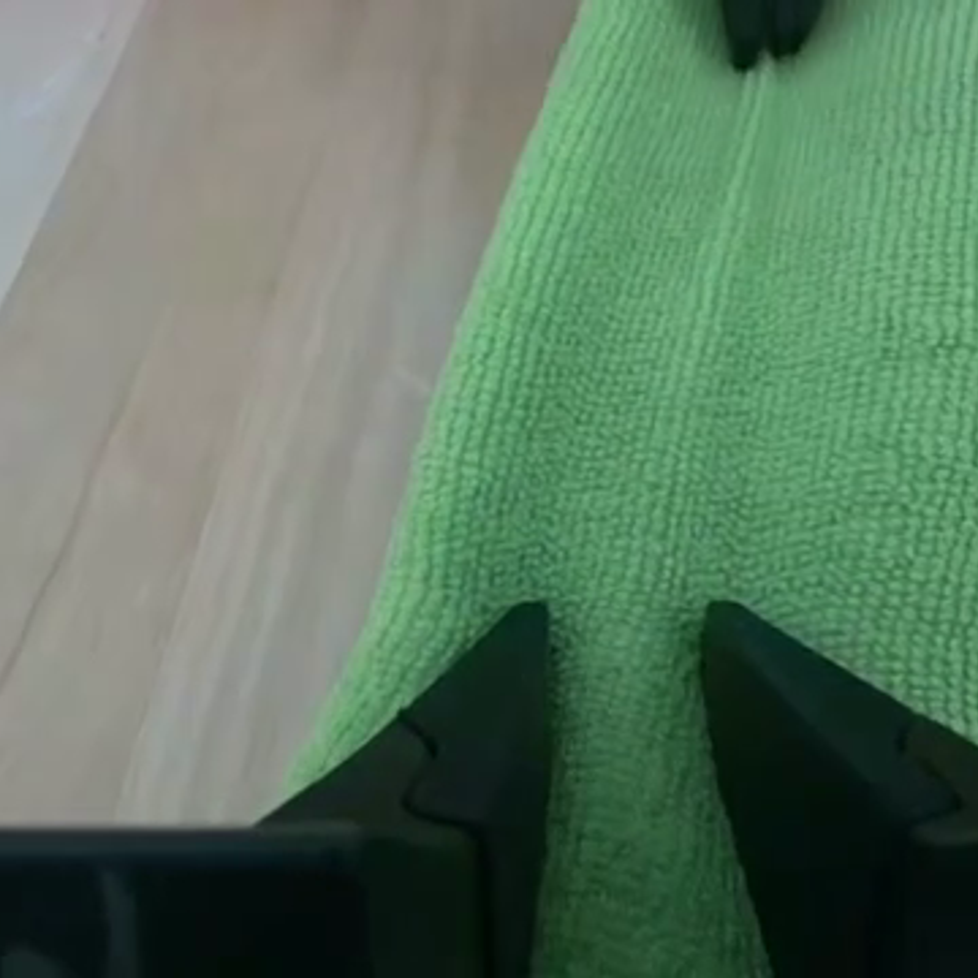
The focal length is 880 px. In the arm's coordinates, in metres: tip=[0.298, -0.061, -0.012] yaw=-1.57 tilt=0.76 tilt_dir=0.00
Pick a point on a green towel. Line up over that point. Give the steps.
Green towel: pixel (726, 408)
Going straight down, the gripper lands at: (631, 649)
Error right in the picture ≈ 0.014 m
Error up in the picture ≈ 0.033 m
Picture right, in the arm's axes = (cos(yaw), sin(yaw)) = (cos(-1.57), sin(-1.57)) = (0.001, -1.000)
Picture up, in the arm's axes = (-sin(yaw), cos(yaw)) = (1.000, 0.001)
Move = error right × picture right + error up × picture up = 0.014 × (0.001, -1.000) + 0.033 × (1.000, 0.001) = (0.033, -0.014) m
Goal = tip + move = (0.298, -0.061) + (0.033, -0.014) = (0.331, -0.075) m
Distance to move = √(0.033² + (-0.014)²) = 0.036 m
Lined up before moving (within 0.02 m)? 0.036 ≥ 0.02, so no
